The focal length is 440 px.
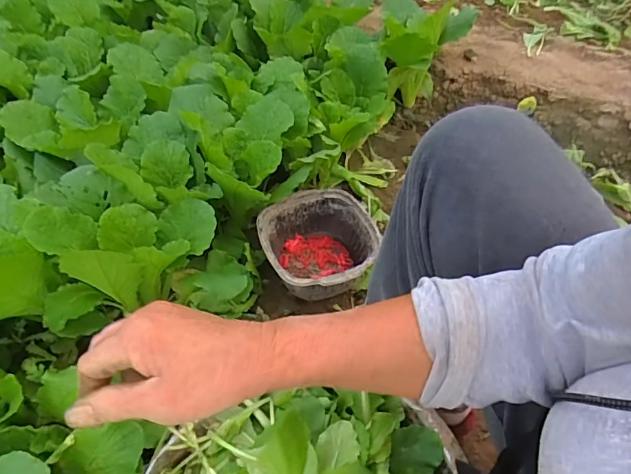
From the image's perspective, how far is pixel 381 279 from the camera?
1.835 ft

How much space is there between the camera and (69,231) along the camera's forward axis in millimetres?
615

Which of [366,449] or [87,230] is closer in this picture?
[366,449]

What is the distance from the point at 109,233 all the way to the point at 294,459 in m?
0.47

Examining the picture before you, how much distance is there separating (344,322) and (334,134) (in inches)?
21.87

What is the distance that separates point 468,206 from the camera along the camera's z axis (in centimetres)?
35.7

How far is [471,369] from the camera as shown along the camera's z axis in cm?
28.7

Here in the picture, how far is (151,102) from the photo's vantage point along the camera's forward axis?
80.2cm

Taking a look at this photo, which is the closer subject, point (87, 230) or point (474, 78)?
point (87, 230)

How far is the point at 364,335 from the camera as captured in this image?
286mm

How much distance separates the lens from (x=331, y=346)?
0.919 feet

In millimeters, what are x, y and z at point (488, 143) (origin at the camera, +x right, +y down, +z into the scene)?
(142, -77, 360)

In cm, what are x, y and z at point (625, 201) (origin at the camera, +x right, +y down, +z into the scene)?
(60.9, -7.0, 86.1)

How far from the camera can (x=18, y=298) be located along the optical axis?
1.912 feet

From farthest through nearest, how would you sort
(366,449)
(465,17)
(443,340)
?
(465,17) > (366,449) > (443,340)

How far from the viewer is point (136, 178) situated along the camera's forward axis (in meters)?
0.63

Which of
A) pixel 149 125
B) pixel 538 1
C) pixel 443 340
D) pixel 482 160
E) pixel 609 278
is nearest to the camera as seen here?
pixel 609 278

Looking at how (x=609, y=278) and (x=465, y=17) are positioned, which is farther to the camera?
(x=465, y=17)

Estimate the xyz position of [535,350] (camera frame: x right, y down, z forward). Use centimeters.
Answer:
(14.6, 7.5, 29.2)

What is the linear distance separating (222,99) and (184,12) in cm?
32.5

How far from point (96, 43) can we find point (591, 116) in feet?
3.45

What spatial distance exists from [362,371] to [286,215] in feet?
1.71

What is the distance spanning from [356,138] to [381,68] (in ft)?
0.55
